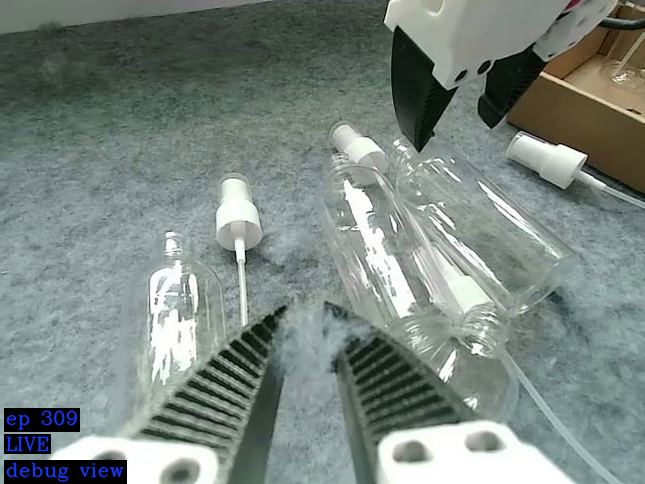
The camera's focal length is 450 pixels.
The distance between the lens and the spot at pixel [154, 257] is twenty-three centimetres.
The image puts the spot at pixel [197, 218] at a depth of twenty-five centimetres.
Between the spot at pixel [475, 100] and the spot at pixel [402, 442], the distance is thirty-one centimetres.
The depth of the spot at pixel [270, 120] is thirty-one centimetres.
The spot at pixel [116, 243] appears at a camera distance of twenty-four centimetres.
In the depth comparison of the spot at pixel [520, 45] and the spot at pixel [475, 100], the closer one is the spot at pixel [520, 45].
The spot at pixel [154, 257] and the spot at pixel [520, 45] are nineteen centimetres apart.
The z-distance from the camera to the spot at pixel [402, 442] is eight centimetres.
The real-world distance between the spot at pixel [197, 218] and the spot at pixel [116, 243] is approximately four centimetres.
